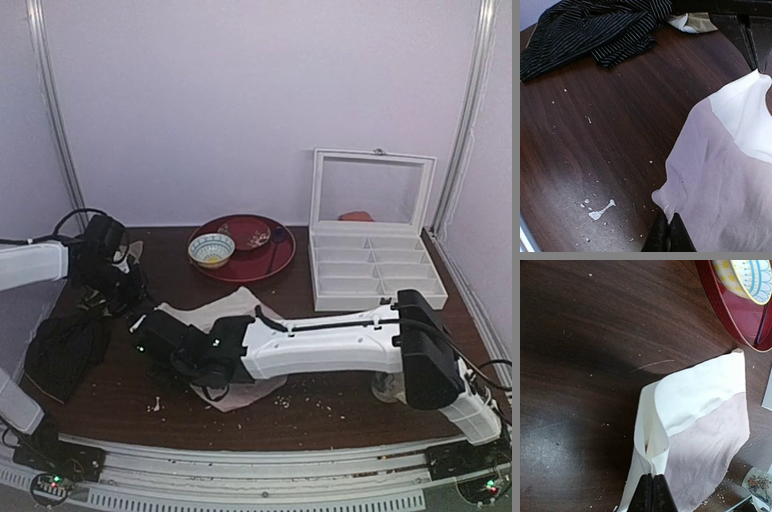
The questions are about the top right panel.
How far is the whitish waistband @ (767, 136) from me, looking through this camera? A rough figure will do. 8 in from the camera.
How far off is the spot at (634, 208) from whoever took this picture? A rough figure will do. 7 in.
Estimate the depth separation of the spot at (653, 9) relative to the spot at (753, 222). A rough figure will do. It's 3 in farther away.
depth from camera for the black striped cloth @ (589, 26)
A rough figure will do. 9 in, roughly.
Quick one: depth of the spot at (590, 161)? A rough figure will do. 7 in or so.
